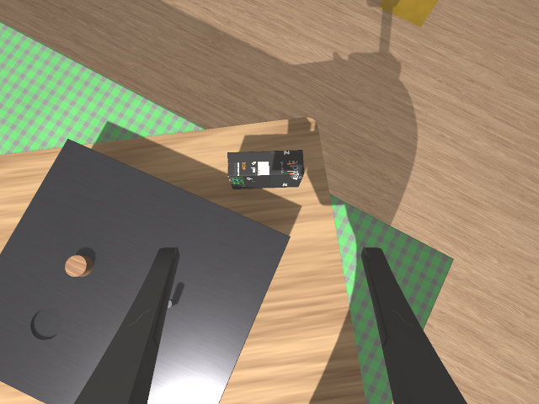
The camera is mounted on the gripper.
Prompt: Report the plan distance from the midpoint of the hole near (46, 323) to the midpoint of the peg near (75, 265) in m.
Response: around 0.05 m

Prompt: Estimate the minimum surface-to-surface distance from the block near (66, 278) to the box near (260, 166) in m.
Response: around 0.03 m

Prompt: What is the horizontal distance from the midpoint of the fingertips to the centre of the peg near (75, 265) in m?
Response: around 0.15 m

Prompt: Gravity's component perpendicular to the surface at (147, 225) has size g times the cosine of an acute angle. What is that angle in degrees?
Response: around 0 deg

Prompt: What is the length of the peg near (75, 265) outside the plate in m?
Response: around 0.01 m

